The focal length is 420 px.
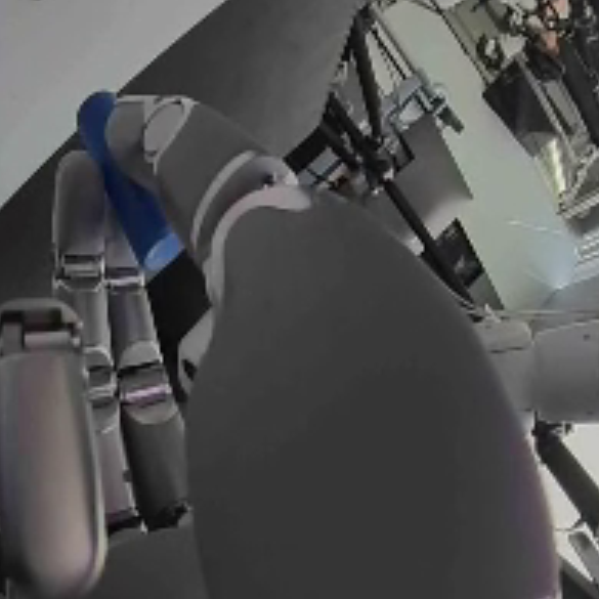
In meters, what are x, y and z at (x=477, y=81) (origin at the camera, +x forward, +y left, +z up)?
(3.128, -1.522, 1.407)

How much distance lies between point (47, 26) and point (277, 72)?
0.279 meters

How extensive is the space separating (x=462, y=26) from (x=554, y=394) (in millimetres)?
3303

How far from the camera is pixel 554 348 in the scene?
43.4cm

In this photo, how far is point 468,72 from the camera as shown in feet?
10.240

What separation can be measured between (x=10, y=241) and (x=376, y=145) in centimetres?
71.1

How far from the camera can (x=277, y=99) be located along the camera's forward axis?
17.61 inches

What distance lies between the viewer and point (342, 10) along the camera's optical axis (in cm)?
37.0

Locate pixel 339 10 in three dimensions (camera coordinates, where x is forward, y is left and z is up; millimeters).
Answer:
(364, -46, 222)

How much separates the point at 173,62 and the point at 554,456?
736 mm

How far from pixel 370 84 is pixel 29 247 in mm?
659

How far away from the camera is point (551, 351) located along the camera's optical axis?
0.437 meters

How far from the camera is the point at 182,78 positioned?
0.872 feet

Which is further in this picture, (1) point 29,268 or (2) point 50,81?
(1) point 29,268

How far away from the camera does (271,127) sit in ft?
1.680

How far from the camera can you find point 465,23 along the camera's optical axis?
295.9 cm

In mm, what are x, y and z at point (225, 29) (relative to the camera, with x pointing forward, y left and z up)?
(257, 46, 150)

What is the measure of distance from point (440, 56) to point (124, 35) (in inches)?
138.67

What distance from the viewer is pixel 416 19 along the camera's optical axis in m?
3.056
